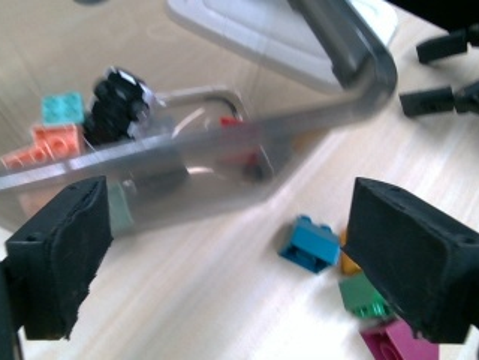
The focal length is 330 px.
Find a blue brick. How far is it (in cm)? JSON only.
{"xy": [312, 249], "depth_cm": 21.3}
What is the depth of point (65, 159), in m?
0.124
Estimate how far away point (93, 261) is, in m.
0.085
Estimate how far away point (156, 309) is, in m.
0.220
